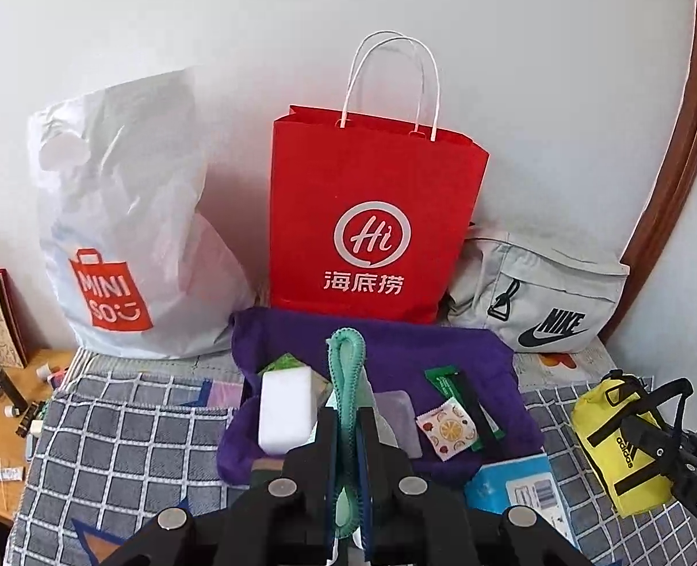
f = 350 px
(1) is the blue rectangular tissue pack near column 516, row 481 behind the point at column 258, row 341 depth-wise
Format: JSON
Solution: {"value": false}
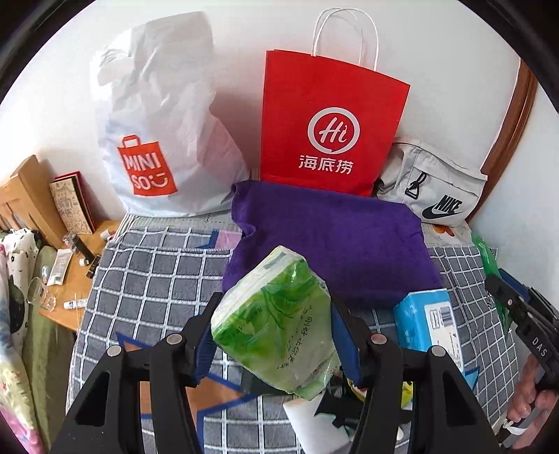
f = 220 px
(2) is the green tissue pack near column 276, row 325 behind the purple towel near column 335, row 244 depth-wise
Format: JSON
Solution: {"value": false}
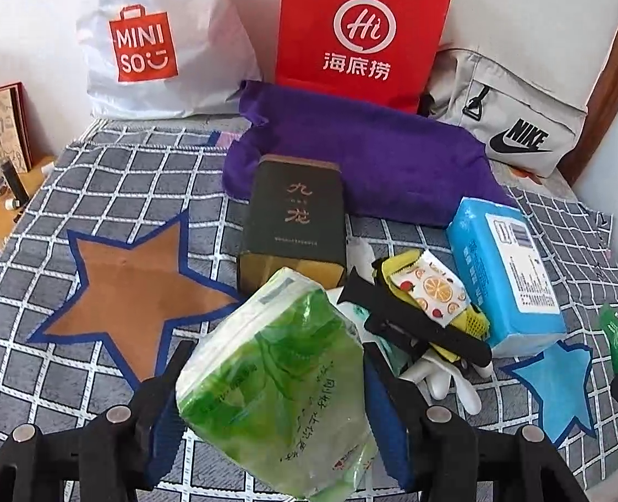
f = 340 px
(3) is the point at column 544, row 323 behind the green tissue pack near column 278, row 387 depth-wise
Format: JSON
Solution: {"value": true}
